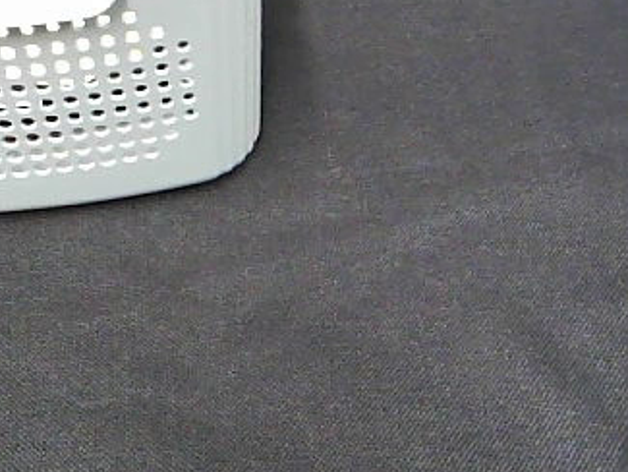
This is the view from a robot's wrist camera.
- grey basket visible?
= Yes
- I want to know how far the spot at pixel (625, 351) is from the spot at pixel (279, 103). [mm]
= 194
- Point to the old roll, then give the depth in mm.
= Not in frame
